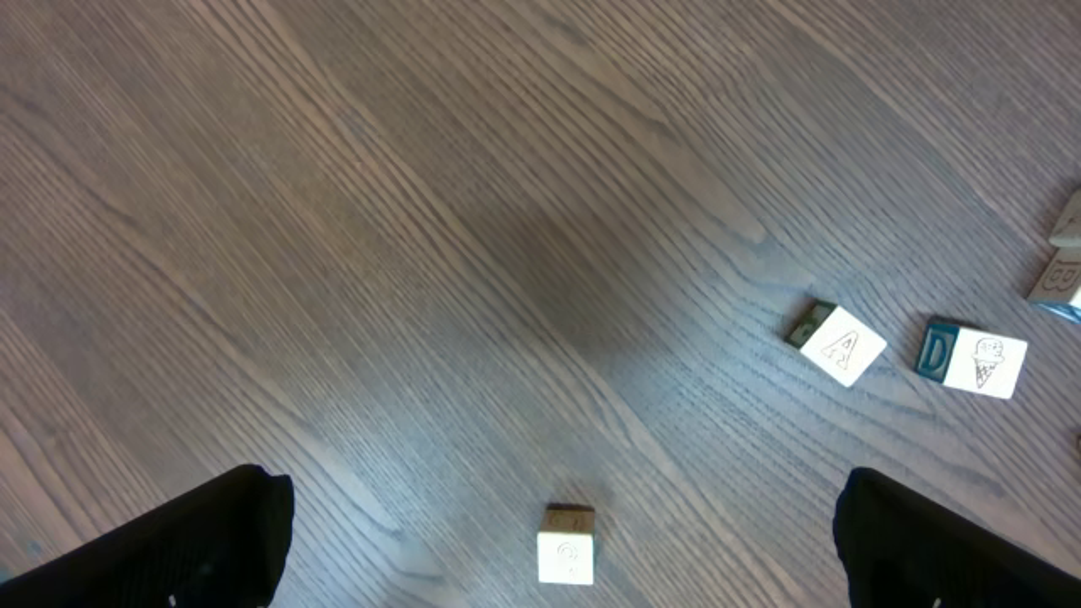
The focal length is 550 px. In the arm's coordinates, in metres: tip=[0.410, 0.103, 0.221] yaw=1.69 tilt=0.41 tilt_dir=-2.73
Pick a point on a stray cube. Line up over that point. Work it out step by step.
Stray cube: pixel (564, 537)
Where the gripper would land: (590, 339)
Error right in the image ~ -0.012 m
Error up in the image ~ -0.107 m
Image right, in the arm's axes = (cos(yaw), sin(yaw)) = (cos(1.69), sin(1.69)) = (-0.119, 0.993)
Image up, in the arm's axes = (-sin(yaw), cos(yaw)) = (-0.993, -0.119)
Move = error right * image right + error up * image up = -0.012 * (-0.119, 0.993) + (-0.107) * (-0.993, -0.119) = (0.108, 0.001) m
Target = tip + move = (0.410, 0.103) + (0.108, 0.001) = (0.518, 0.104) m
Distance to move = sqrt(0.108**2 + 0.001**2) = 0.108 m
Lined up before moving (within 0.02 m)? 0.108 >= 0.02, so no
